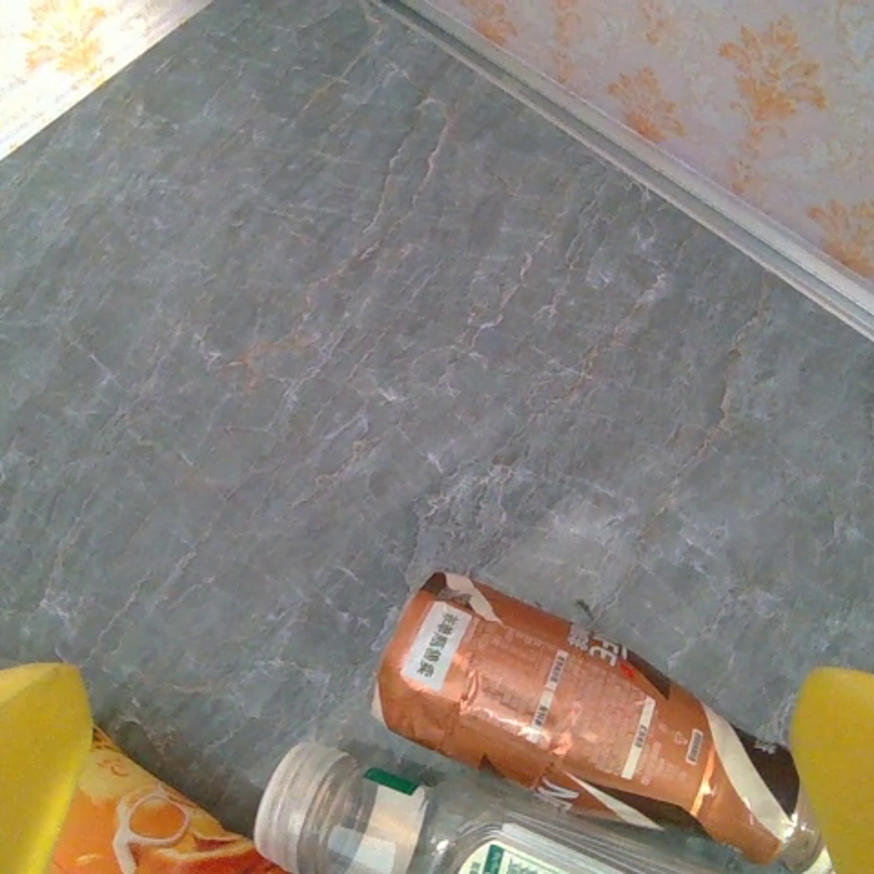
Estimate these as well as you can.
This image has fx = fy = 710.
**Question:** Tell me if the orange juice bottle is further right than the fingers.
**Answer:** No

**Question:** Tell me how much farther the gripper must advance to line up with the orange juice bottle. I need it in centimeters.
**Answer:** 8.8

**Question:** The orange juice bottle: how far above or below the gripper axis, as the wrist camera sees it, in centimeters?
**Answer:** 15.1 down

